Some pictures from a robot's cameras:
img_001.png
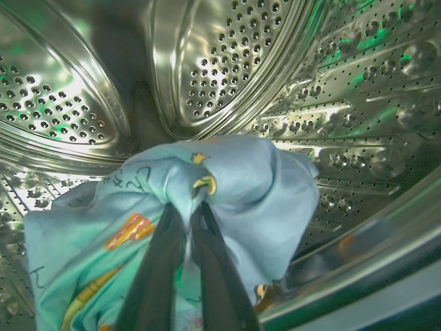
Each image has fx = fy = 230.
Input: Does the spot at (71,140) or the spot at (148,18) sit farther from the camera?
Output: The spot at (71,140)
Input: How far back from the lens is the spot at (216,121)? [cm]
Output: 36.4 centimetres
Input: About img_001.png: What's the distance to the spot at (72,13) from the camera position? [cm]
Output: 21.2 centimetres
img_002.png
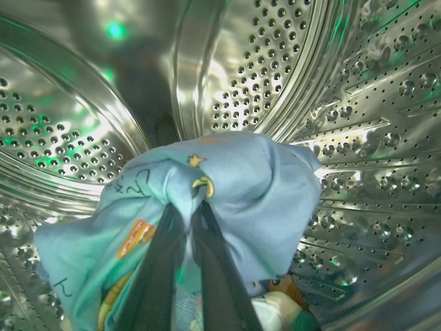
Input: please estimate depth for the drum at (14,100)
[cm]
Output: 23.7 centimetres
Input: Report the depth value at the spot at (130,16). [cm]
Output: 21.2 centimetres
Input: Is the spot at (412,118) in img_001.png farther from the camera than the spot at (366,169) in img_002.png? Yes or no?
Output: No
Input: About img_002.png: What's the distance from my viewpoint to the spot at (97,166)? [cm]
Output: 31.9 centimetres
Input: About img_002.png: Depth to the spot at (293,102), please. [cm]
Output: 33.1 centimetres
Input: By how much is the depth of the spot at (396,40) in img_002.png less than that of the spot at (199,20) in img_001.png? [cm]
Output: 3.6 centimetres
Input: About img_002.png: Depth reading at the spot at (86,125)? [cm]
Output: 28.1 centimetres
